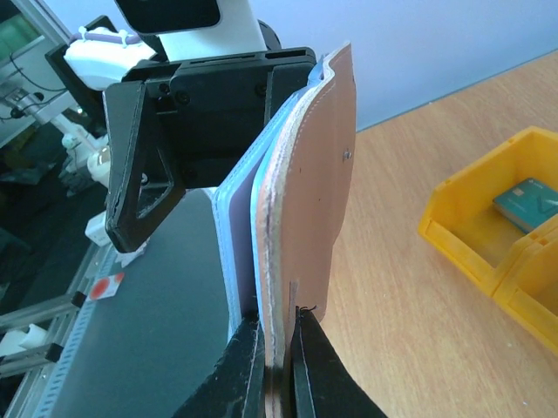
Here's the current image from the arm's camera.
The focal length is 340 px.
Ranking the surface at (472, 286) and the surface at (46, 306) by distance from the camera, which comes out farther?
The surface at (46, 306) is more distant.
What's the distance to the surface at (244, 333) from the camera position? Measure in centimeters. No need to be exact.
It's 8 cm away.
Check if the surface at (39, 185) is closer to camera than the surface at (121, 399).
No
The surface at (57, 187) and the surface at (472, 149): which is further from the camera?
I'd go with the surface at (57, 187).
